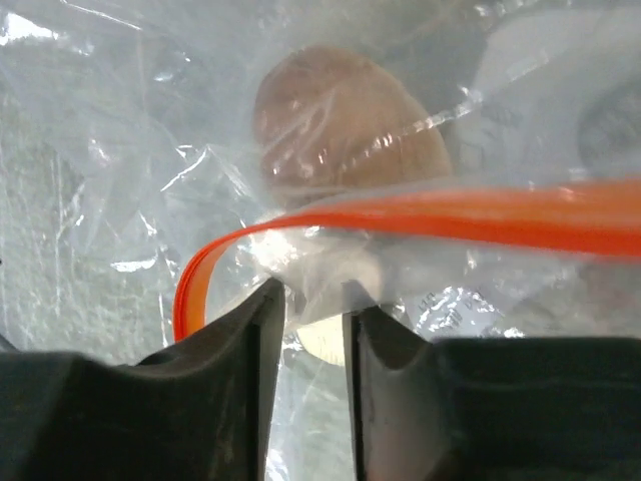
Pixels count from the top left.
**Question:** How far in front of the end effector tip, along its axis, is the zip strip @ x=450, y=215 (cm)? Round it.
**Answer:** I'd say 1 centimetre.

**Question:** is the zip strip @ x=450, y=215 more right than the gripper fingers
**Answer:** Yes

